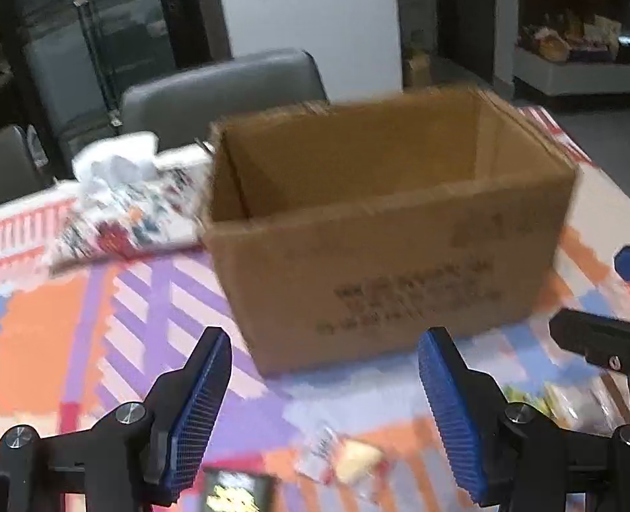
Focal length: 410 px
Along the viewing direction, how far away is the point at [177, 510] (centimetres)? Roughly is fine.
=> Maybe 23 centimetres.
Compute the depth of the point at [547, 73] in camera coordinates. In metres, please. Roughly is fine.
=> Depth: 1.84 metres.
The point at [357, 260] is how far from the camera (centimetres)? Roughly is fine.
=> The depth is 23 centimetres.
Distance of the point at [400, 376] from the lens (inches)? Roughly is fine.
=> Looks like 12 inches.
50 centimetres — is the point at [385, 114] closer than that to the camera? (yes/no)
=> yes
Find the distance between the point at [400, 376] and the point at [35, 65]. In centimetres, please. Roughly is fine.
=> Just about 164 centimetres.
